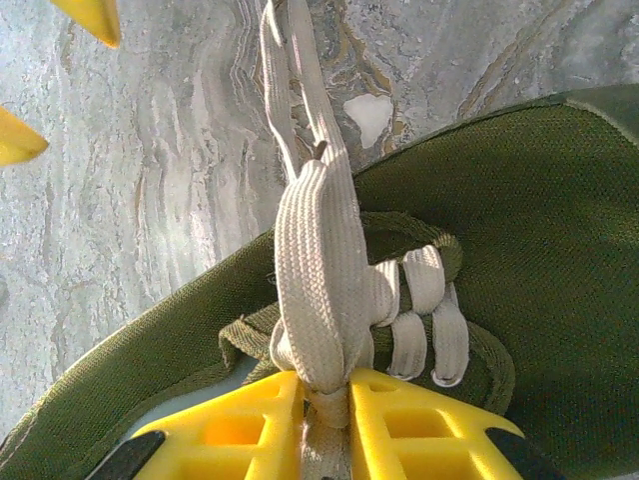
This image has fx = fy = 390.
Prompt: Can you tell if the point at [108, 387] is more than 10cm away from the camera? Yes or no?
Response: yes

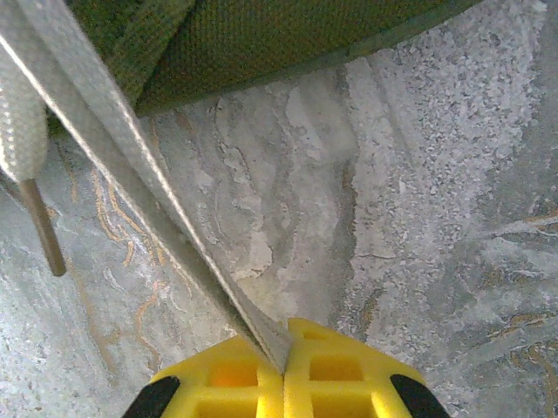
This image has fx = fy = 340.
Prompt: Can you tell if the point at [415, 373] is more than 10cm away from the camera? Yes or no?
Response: no

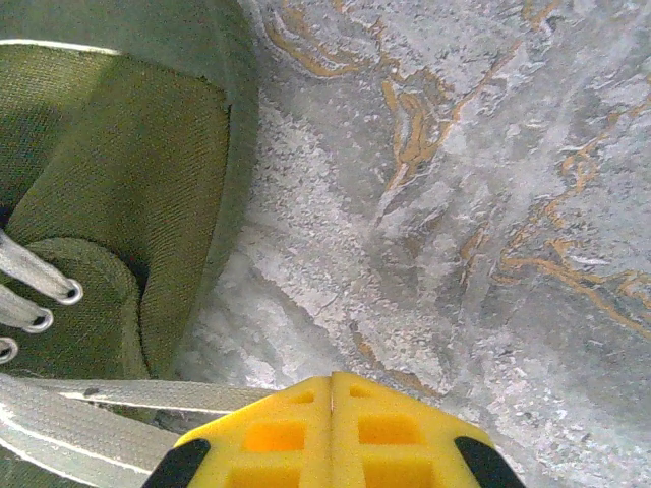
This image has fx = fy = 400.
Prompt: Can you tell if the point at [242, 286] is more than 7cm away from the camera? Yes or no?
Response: yes

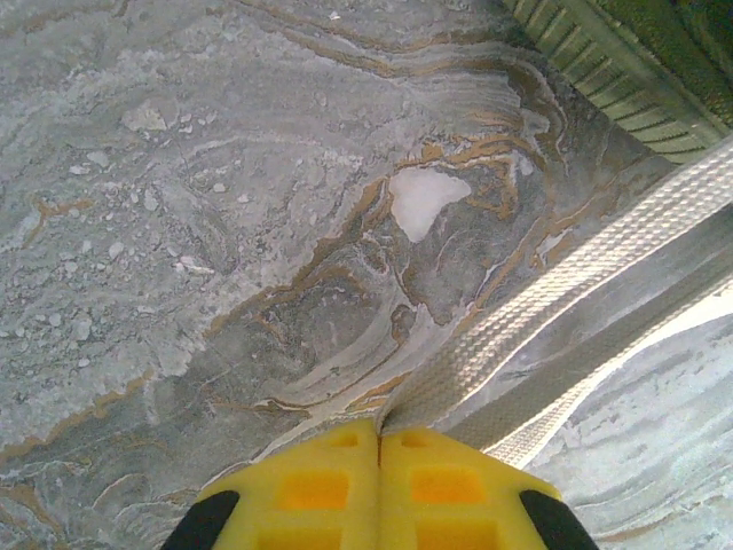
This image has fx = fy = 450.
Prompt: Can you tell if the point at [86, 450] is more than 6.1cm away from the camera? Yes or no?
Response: yes

